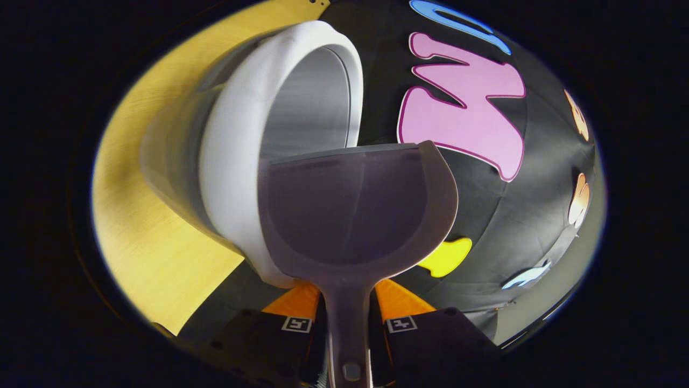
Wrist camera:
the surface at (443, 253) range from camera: 37.9cm
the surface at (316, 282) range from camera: 10.5cm
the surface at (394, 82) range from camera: 27.8cm
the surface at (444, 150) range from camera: 29.9cm
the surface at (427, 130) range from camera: 29.8cm
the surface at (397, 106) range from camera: 30.2cm
